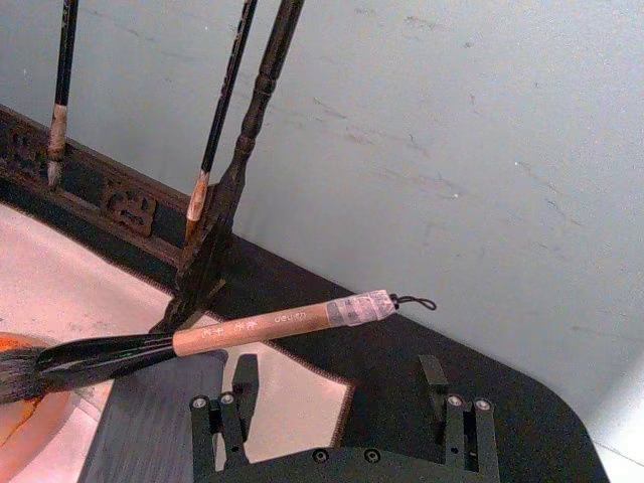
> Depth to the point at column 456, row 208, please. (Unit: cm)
41.7 centimetres from the camera.
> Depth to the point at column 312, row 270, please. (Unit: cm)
48.8 centimetres from the camera.
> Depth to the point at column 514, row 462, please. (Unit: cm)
33.0 centimetres from the camera.
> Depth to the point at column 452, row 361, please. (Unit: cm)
42.0 centimetres from the camera.
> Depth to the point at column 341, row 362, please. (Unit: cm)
36.0 centimetres from the camera.
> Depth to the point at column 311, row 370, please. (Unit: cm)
33.5 centimetres from the camera.
